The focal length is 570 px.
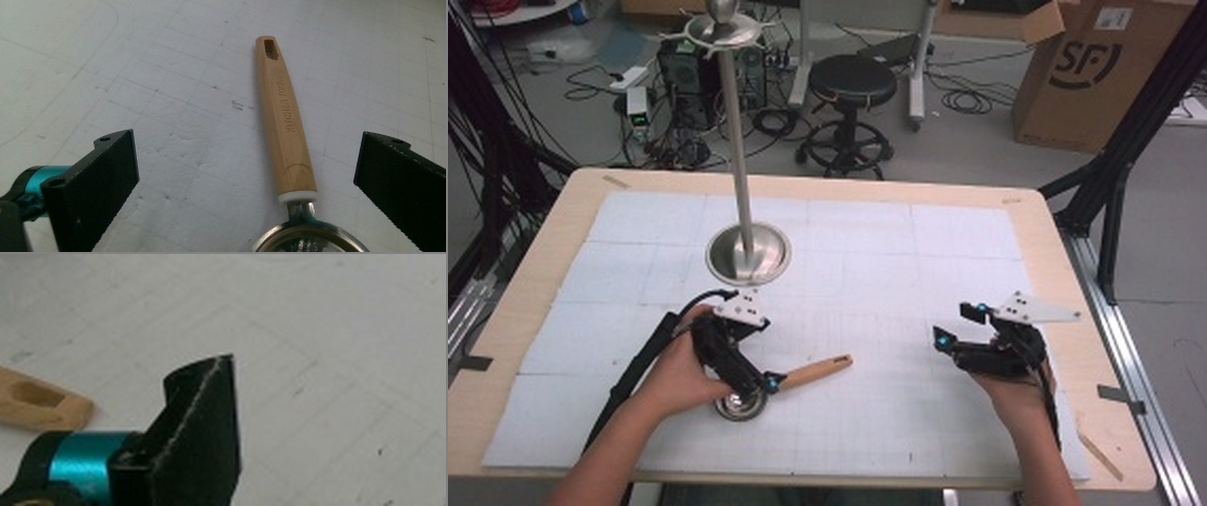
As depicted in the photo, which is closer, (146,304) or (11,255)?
(146,304)

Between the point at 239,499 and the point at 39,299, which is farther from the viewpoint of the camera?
the point at 39,299

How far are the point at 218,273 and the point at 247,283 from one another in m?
0.019

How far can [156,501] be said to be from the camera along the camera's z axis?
74 mm

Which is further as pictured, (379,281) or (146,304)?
(146,304)

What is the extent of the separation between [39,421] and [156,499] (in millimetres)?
163

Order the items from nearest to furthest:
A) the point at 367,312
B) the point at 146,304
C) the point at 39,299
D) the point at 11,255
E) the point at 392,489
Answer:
the point at 392,489
the point at 367,312
the point at 146,304
the point at 39,299
the point at 11,255

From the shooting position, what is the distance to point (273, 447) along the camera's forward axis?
20.1 centimetres

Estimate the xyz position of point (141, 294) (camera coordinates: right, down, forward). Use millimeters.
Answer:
(-38, -41, 285)

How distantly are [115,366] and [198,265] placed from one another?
0.075 meters

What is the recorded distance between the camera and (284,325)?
0.804ft

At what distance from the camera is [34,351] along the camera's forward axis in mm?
270

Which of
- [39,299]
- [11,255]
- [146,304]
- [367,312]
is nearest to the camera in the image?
[367,312]

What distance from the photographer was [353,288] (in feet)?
0.830

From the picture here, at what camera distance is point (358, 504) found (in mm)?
176

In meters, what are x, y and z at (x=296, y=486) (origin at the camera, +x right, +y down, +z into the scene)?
(0.025, 0.035, 0.187)

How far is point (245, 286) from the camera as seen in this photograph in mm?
272

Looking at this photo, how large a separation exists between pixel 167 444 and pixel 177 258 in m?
0.236

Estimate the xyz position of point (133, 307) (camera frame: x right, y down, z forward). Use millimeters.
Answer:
(-40, -34, 279)

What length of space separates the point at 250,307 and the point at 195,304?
26 mm

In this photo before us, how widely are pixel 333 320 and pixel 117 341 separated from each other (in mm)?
95

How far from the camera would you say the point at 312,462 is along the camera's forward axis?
0.628 feet

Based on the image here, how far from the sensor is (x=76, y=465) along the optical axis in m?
0.082
